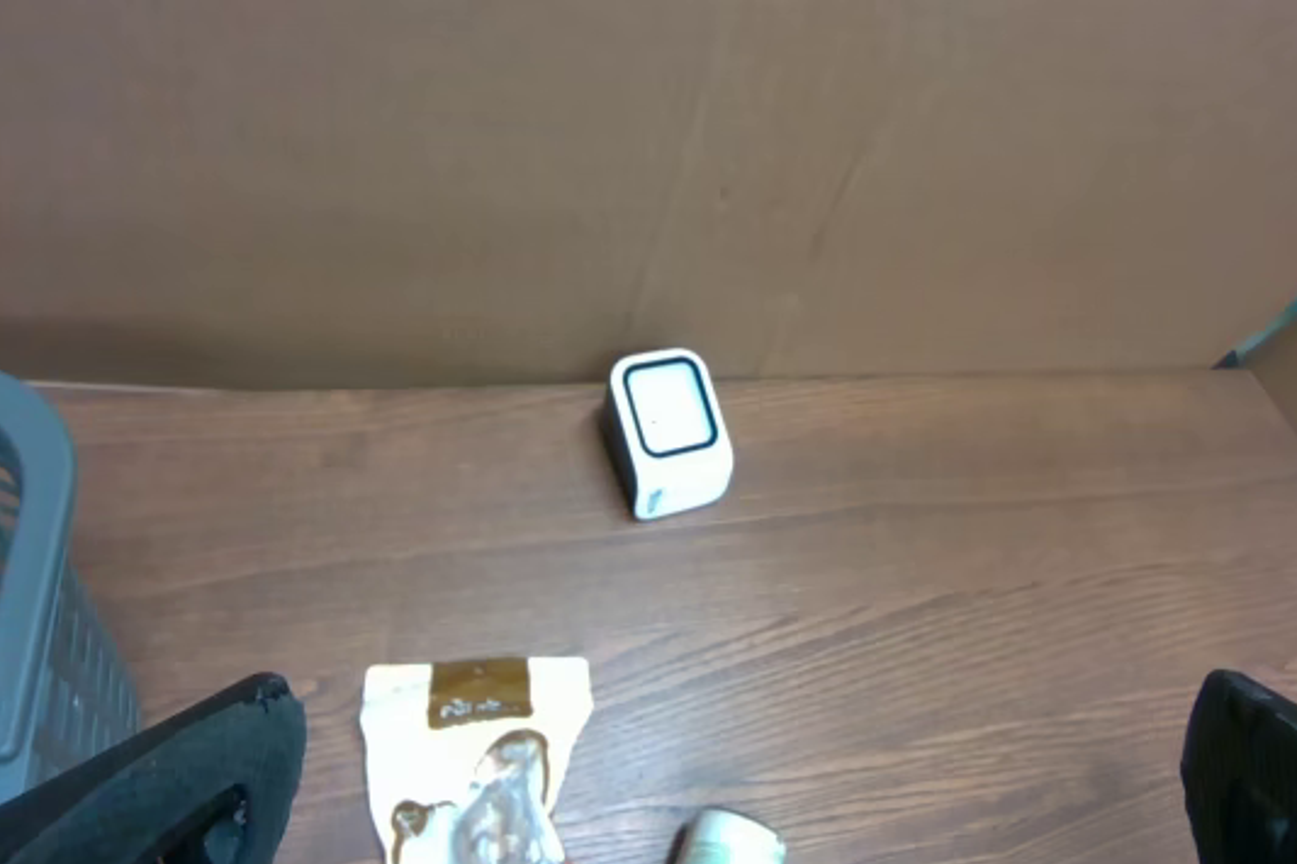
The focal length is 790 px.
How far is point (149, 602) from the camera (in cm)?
55.4
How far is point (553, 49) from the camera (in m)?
0.483
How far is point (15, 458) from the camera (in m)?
0.321
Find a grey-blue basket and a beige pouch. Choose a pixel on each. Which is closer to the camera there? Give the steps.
Grey-blue basket: at (35, 682), depth ~ 27.6 cm
Beige pouch: at (473, 721), depth ~ 54.4 cm
Comparison: 27.6 < 54.4
Closer: grey-blue basket
